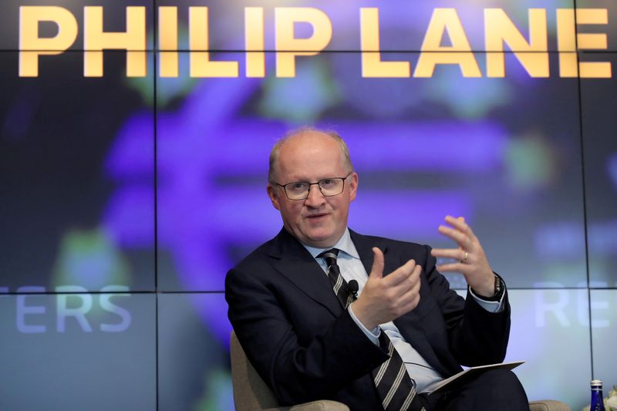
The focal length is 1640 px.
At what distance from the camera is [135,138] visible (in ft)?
25.1

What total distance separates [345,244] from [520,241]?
1.96m

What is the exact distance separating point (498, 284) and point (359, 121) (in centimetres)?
256

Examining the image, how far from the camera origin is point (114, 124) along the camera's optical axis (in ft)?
25.1

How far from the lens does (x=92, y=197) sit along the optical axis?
7.58 m

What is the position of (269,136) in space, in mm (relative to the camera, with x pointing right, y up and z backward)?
(-184, 328, -7754)

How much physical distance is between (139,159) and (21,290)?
31.9 inches

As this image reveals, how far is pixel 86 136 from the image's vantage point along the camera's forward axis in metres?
7.65

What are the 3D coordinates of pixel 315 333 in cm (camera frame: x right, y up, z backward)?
(2, -43, -555)

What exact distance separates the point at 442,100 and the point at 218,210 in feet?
4.01

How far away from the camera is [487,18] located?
8.03 m

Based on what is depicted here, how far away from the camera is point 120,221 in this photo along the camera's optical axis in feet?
24.8

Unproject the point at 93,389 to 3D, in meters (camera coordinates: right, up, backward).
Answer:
(-0.98, -0.84, -7.49)

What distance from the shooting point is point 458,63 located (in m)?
7.96

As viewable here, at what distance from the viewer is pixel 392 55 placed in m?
7.95

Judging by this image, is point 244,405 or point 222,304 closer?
point 244,405

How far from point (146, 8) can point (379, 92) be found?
1.18 meters

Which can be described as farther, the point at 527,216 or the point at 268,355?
the point at 527,216

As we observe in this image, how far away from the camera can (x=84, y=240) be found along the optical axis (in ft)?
24.8

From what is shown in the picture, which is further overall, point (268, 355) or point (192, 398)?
point (192, 398)

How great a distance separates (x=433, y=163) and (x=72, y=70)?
69.6 inches
